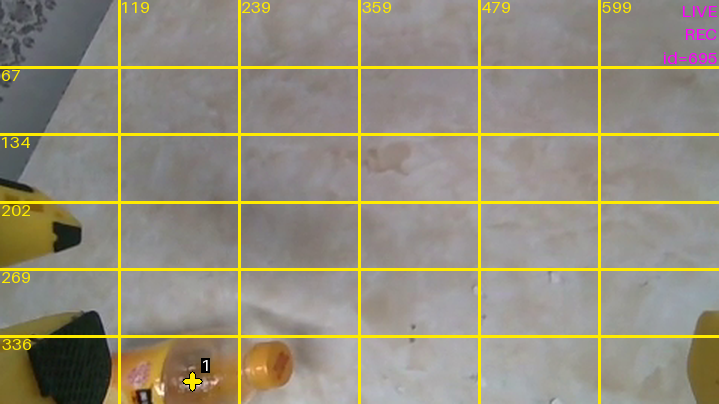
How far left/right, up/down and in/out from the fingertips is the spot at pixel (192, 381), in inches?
Left 5.4 inches, down 10.4 inches and forward 8.5 inches
